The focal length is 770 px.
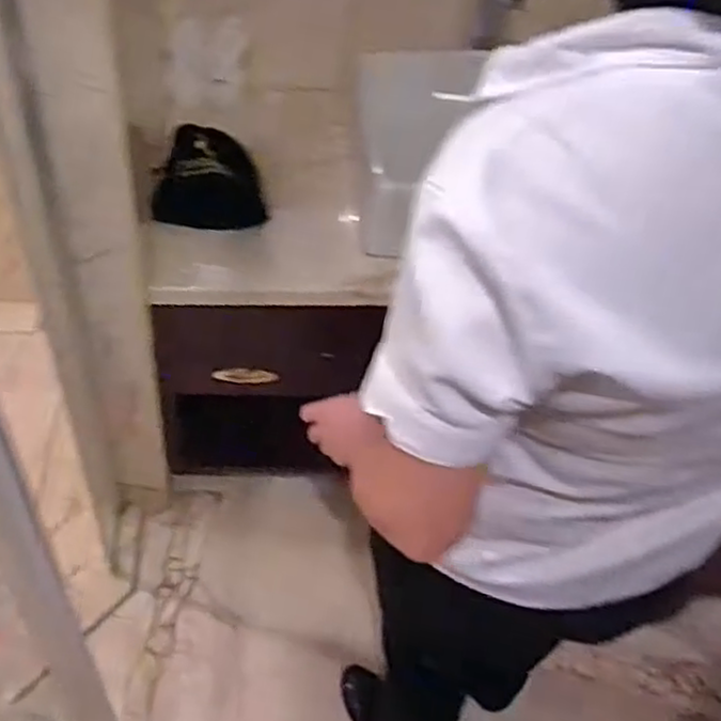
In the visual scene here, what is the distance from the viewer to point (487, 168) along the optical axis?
418mm

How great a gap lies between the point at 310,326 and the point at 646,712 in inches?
36.75

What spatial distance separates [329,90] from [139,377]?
0.699 m

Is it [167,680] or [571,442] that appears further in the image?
[167,680]

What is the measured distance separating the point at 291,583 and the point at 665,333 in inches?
51.06

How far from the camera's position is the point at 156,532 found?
1.656 meters

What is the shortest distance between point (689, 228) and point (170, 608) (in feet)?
4.543

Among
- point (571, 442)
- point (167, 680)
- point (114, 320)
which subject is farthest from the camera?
point (167, 680)

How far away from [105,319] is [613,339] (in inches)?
38.08

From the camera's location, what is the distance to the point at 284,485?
173.2cm

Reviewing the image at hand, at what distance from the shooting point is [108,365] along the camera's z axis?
51.08 inches

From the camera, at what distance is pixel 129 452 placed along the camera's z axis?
1.486 metres

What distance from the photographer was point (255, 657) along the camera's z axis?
4.898ft

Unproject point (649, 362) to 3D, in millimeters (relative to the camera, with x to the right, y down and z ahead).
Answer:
(149, 2, 453)

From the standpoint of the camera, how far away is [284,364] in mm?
1469

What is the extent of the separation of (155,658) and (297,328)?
0.710 meters

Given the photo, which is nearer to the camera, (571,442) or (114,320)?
(571,442)

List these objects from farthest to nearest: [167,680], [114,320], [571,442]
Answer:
[167,680] → [114,320] → [571,442]

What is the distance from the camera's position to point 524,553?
69.7cm

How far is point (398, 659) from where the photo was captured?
57.51 inches

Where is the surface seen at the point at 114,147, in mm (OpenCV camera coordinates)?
(-370, -310, 1077)

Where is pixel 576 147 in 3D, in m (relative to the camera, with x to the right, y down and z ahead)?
(0.101, -0.106, 0.411)
